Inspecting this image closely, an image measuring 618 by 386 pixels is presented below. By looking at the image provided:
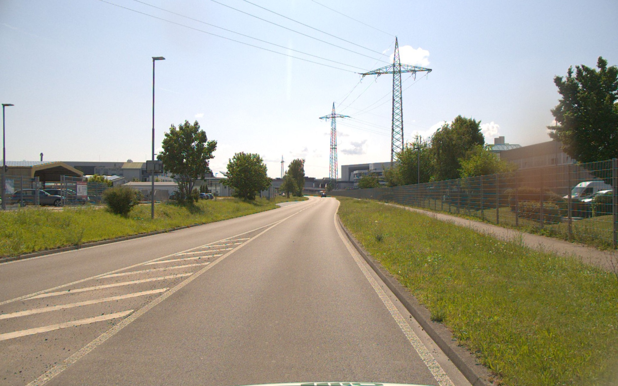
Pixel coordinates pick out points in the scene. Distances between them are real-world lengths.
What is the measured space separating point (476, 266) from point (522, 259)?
3.14 ft

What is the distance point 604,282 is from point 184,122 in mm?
38448

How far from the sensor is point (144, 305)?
23.5 ft

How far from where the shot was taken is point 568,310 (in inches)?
237

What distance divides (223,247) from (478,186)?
1454 cm

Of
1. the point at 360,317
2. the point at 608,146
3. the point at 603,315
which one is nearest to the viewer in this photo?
the point at 603,315

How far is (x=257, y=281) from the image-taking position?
897cm

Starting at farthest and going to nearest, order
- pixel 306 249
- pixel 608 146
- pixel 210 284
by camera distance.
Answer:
pixel 608 146, pixel 306 249, pixel 210 284

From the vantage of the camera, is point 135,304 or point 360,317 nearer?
point 360,317

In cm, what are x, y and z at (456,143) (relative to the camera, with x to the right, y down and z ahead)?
(1486, -464, 5430)

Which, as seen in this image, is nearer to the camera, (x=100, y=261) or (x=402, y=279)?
(x=402, y=279)

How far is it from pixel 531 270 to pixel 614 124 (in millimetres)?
22439

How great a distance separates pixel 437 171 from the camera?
5728cm

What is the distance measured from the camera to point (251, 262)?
11.7 meters

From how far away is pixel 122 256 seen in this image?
1328 cm

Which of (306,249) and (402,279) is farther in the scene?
(306,249)

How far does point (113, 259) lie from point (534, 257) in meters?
9.43

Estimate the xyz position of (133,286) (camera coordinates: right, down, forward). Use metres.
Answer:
(-3.01, 1.54, 8.66)

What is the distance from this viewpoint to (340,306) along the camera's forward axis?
7036 millimetres

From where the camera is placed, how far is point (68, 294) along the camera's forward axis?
8024 mm

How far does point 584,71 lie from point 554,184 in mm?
15415

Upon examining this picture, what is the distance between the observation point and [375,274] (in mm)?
9818

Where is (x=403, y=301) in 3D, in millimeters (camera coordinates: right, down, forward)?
(1278, 1511, 7392)
